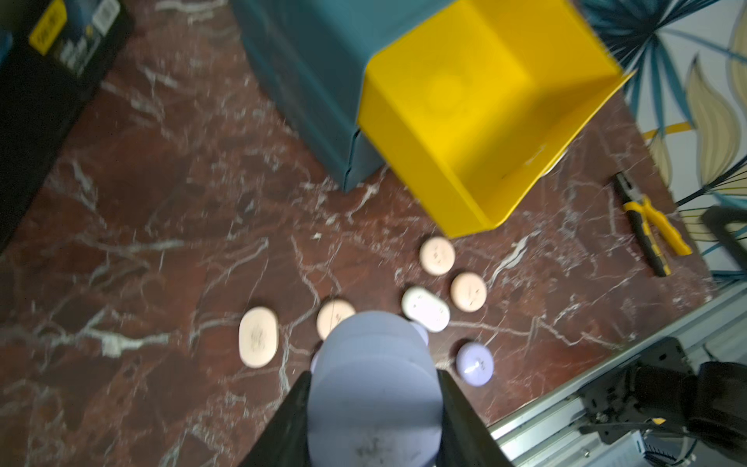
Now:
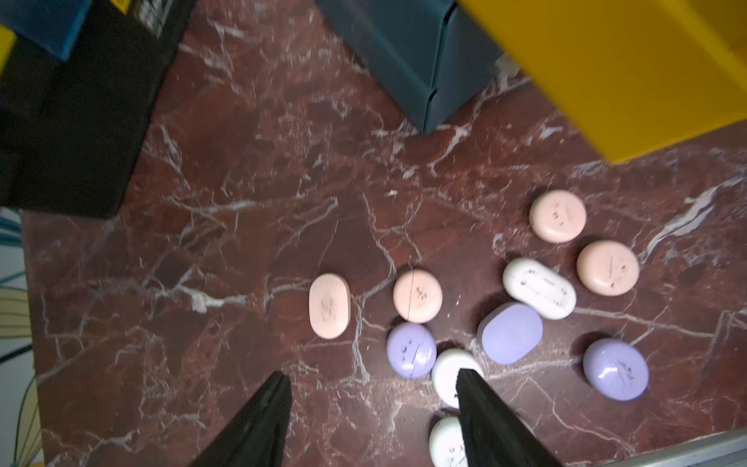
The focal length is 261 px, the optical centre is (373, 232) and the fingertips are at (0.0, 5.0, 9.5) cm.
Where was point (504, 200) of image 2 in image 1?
[403, 243]
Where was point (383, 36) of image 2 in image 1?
[310, 119]
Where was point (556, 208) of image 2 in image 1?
[436, 250]
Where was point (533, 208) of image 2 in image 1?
[421, 249]
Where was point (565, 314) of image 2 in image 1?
[443, 327]
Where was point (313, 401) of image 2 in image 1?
[239, 429]
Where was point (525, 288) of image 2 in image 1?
[416, 309]
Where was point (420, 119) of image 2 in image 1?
[340, 182]
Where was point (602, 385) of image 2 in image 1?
[467, 376]
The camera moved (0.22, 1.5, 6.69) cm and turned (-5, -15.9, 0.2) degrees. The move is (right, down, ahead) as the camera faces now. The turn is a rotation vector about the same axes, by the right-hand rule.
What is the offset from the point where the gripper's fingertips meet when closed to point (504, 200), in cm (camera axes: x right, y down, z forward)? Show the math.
In image 1: (403, 243)
Lens distortion: small
Corrected for the turn = (403, 243) rotated by (5, 15.9, -0.2) degrees = (481, 220)
Shift in x = 481 - 504 = -23 px
Pixels from centre = 481 - 373 = 108 px
Depth = (focal length * move right - pixels from centre * move ahead) / shift = (261 * 0.22 - 108 * 6.69) / (-23) = (57.42 - 722.52) / (-23) = -665.1 / (-23) = 28.9 cm
Right of the camera: about 14.5 cm
Down from the camera: about -3.3 cm
Offset = (right, down, depth) - fingertips = (14.5, -3.3, 28.9) - (0.0, 5.0, 9.5) = (14.5, -8.3, 19.4) cm
If I closed now, would that point be between the fingertips? no
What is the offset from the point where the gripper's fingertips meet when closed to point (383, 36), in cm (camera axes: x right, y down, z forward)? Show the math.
In image 1: (310, 119)
Lens distortion: small
Corrected for the turn = (310, 119) rotated by (5, 15.9, -0.2) degrees = (382, 95)
Shift in y = 95 - 36 = 59 px
Pixels from centre = 95 - 232 = -137 px
Depth = (focal length * move down - pixels from centre * move ahead) / shift = (261 * 1.5 - (-137) * 6.69) / 59 = (391.5 - (-916.53)) / 59 = 1308.03 / 59 = 22.2 cm
Right of the camera: about 0.8 cm
Down from the camera: about -15.6 cm
Offset = (right, down, depth) - fingertips = (0.8, -15.6, 22.2) - (0.0, 5.0, 9.5) = (0.8, -20.6, 12.7) cm
If I closed now, would that point be between the fingertips? no
